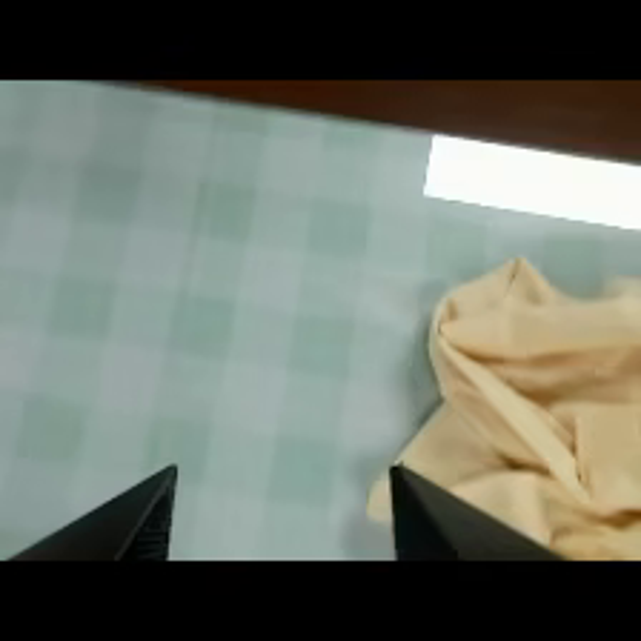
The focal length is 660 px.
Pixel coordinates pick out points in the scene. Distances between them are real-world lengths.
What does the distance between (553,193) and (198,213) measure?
9.60 inches

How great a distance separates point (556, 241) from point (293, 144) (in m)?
0.191

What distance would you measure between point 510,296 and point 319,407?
14.6cm

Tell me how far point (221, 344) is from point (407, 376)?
0.121 metres

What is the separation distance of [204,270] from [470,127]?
0.703 feet

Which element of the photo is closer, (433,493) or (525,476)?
(433,493)

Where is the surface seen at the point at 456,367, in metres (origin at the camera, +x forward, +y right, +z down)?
(0.412, 0.112, 0.007)

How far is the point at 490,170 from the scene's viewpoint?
0.456 metres

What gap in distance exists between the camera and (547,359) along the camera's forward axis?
419 millimetres

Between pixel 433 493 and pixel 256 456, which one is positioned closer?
pixel 433 493

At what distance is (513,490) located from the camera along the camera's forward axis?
40.0 centimetres

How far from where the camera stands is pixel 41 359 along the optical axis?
418 mm

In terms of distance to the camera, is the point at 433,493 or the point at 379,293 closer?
the point at 433,493

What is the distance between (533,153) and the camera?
46.0cm

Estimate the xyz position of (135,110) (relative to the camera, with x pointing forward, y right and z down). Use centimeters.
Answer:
(46.6, -10.1, -17.5)

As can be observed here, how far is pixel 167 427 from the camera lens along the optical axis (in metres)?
0.409

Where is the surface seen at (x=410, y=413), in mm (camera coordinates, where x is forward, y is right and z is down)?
(413, 84, 36)

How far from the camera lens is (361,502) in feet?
1.307

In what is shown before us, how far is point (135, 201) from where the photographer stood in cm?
44.7

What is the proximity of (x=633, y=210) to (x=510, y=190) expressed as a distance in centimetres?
8.4

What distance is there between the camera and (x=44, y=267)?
43.3 centimetres
